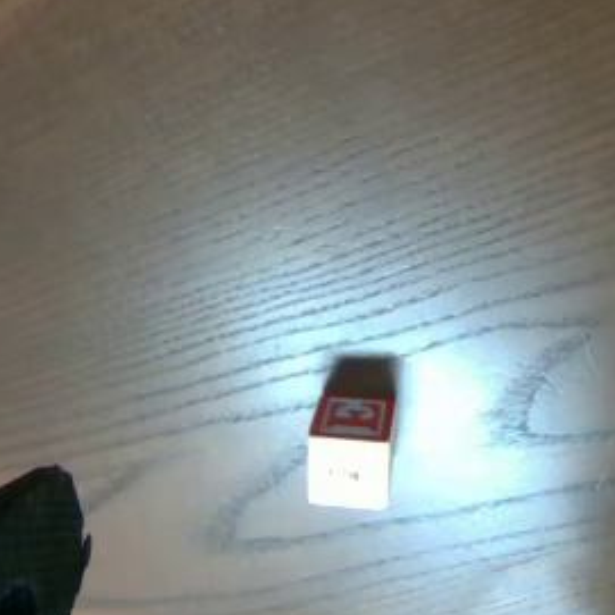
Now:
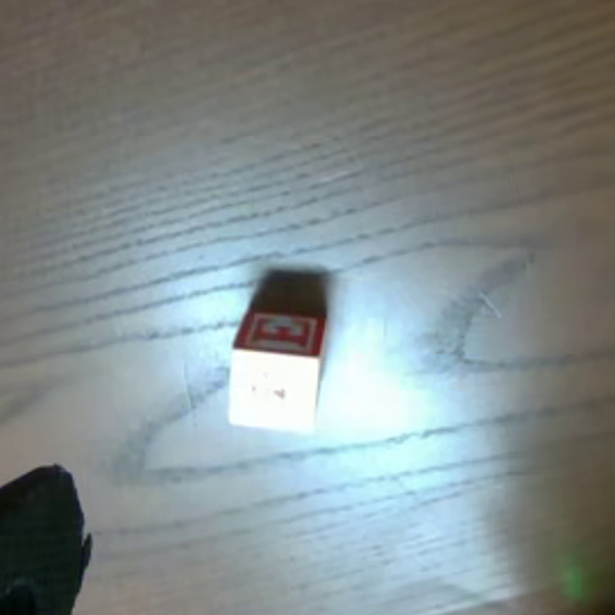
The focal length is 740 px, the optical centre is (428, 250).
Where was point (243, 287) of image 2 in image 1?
[318, 372]
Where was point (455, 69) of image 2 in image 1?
[504, 166]
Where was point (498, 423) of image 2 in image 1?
[565, 492]
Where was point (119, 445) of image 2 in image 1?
[210, 518]
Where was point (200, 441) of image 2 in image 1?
[284, 513]
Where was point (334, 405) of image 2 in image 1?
[407, 478]
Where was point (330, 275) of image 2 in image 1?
[397, 360]
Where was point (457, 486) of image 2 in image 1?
[528, 553]
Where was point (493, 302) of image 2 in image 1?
[554, 379]
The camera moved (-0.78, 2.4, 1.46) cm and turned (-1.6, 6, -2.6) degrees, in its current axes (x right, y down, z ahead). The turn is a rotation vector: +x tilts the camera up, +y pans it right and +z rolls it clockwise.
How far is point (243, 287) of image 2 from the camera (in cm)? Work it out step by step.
In image 1: (318, 372)
Lens distortion: small
Without the rotation = (318, 372) rotated by (1.6, -6, 2.6) degrees = (233, 346)
Shift in y = 346 - 287 = 59 px
Pixels from centre = 346 - 250 = 96 px
Depth = (focal length * move down - pixels from centre * move ahead) / shift = (740 * 2.4 - 96 * 1.46) / 59 = (1776 - 140.16) / 59 = 1635.84 / 59 = 27.7 cm
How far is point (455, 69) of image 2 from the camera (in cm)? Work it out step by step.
In image 1: (504, 166)
Lens distortion: small
Without the rotation = (504, 166) rotated by (1.6, -6, 2.6) degrees = (431, 147)
Shift in y = 147 - 69 = 78 px
Pixels from centre = 147 - 250 = -103 px
Depth = (focal length * move down - pixels from centre * move ahead) / shift = (740 * 2.4 - (-103) * 1.46) / 78 = (1776 - (-150.38)) / 78 = 1926.38 / 78 = 24.7 cm
